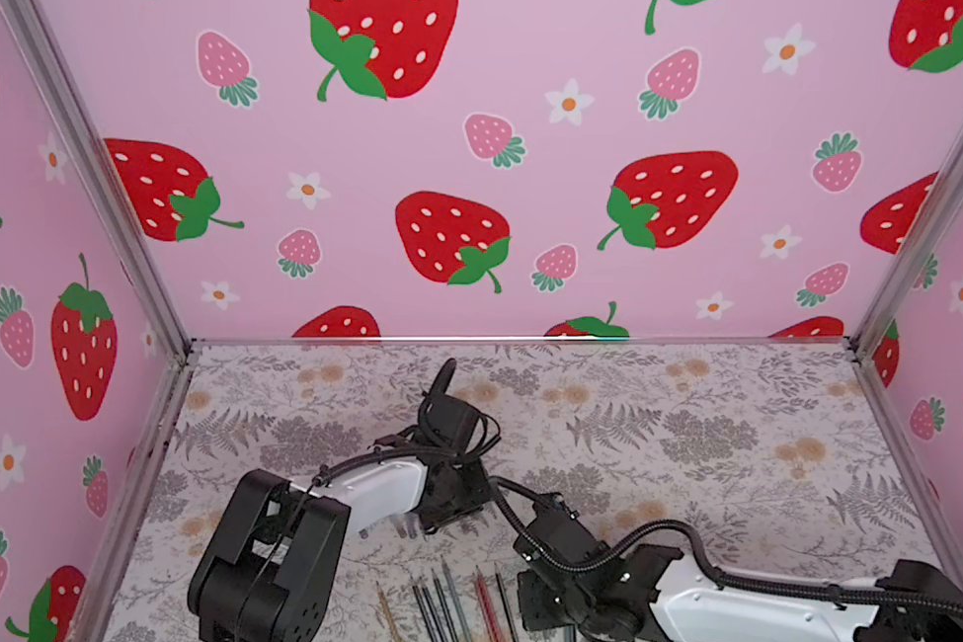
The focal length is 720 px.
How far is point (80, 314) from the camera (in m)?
0.99
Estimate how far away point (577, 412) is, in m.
1.15
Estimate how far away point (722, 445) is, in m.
1.11
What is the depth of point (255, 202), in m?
1.07
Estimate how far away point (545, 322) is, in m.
1.25
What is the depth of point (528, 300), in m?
1.21
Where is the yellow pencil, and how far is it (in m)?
(386, 605), 0.941 m
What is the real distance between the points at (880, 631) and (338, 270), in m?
0.93
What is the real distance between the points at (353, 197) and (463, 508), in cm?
49.6
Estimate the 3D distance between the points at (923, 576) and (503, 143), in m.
0.75
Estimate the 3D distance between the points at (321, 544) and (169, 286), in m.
0.81
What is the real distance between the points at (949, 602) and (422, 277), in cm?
87.7
